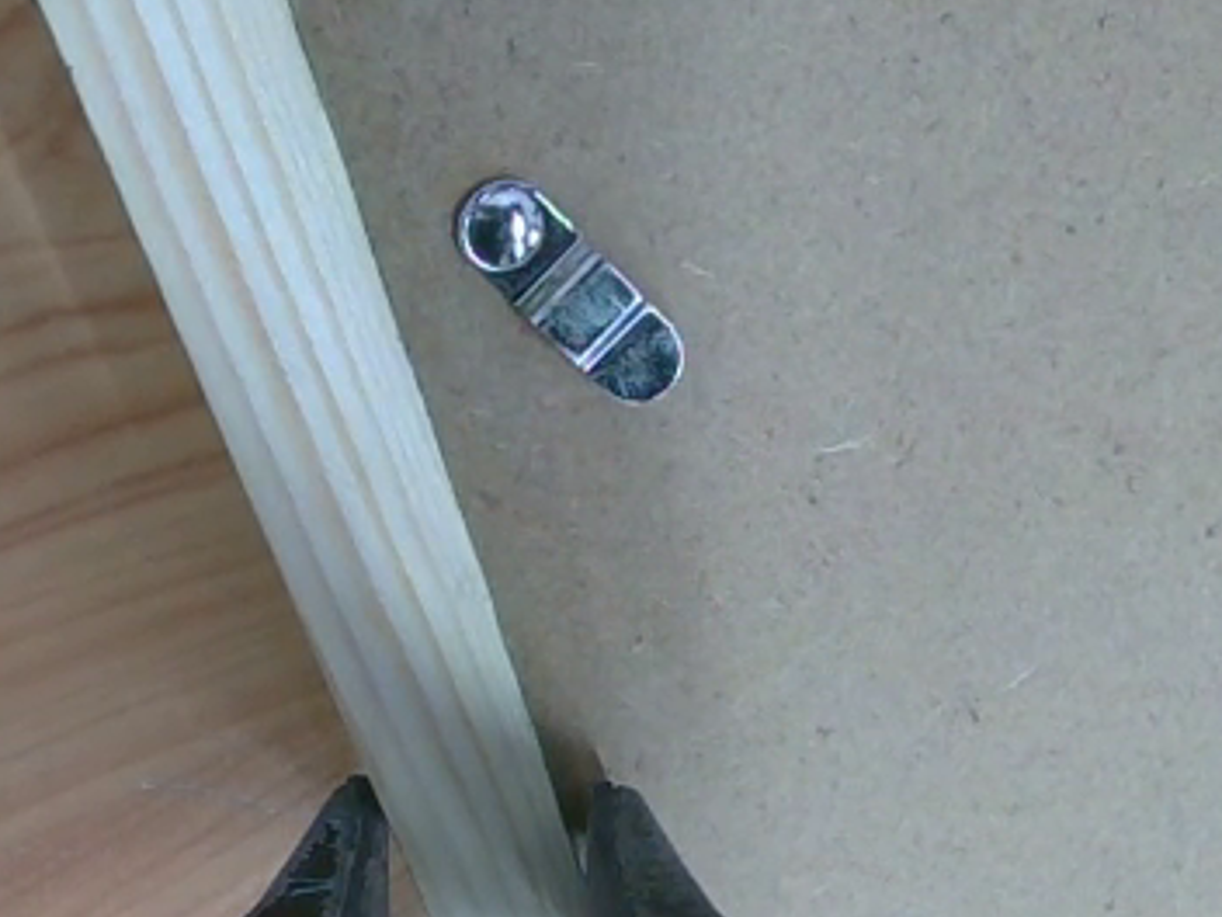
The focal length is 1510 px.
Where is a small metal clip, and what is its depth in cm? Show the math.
Pixel: (522, 244)
Edges: (471, 191), (667, 388)
Apparent size = √((667 − 471)² + (388 − 191)²) = 278 px
True size ≈ 2.5 cm
Depth = focal length × true size ÷ apparent size = 1510 × 2.5 ÷ 278 = 13.6 cm
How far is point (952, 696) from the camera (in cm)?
16.0
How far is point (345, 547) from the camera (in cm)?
13.0
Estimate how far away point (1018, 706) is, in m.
0.163
